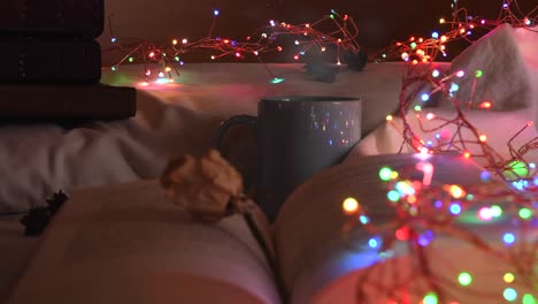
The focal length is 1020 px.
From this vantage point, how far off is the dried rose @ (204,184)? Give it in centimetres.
62.8 centimetres.
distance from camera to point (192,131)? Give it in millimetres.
962 millimetres.
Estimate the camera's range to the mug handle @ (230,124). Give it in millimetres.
893 millimetres.
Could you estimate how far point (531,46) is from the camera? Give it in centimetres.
98.3 centimetres.
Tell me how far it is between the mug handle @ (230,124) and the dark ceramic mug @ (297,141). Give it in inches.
3.3 inches.
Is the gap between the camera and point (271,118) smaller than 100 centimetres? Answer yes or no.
Yes.
